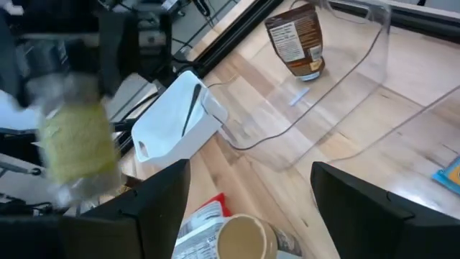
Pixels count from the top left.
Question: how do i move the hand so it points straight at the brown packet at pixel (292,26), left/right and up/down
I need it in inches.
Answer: right 3.3 in, up 3.1 in

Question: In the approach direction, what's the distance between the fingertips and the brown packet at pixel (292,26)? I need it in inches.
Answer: ~11.4 in

